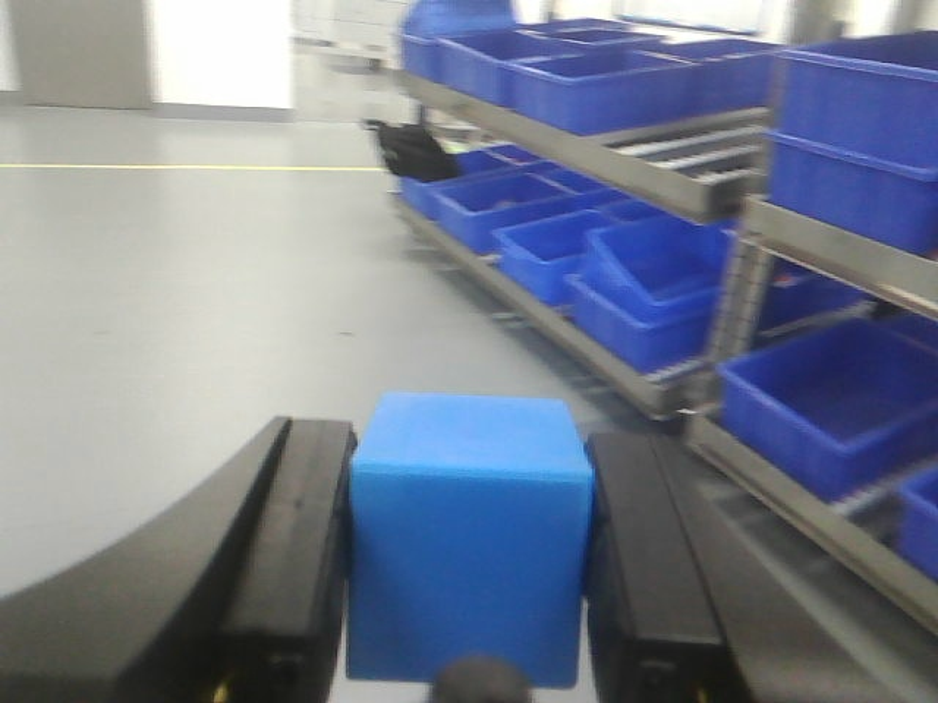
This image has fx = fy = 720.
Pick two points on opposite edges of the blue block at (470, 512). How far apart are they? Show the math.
True size ≈ 4.3 cm
Endpoints: (464, 653), (475, 397)
Size in the image = √((475 - 464)² + (653 - 397)²) = 256 px
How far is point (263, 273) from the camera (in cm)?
275.9
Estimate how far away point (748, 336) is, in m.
1.708
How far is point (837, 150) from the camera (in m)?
1.300
